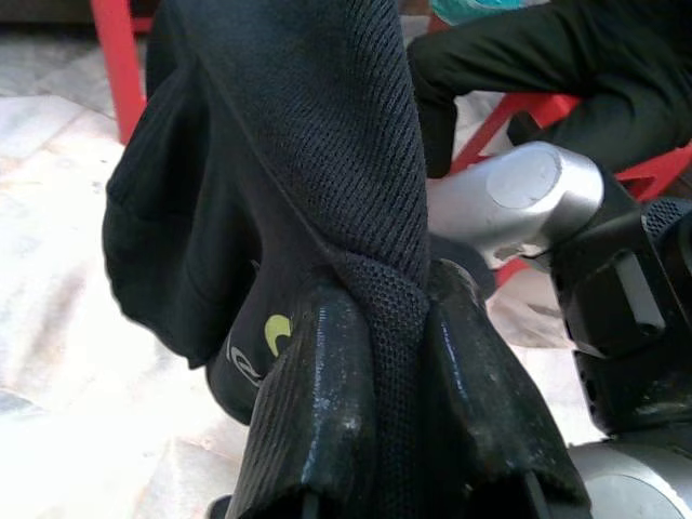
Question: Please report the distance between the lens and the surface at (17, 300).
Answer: 82.5 centimeters

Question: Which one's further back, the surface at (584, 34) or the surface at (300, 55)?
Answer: the surface at (584, 34)

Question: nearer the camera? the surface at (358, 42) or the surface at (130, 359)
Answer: the surface at (358, 42)

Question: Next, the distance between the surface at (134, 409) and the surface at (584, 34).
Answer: 102.8 centimeters

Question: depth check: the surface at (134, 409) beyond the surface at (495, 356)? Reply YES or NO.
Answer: YES

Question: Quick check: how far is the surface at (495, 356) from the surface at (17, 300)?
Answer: 100.5 centimeters

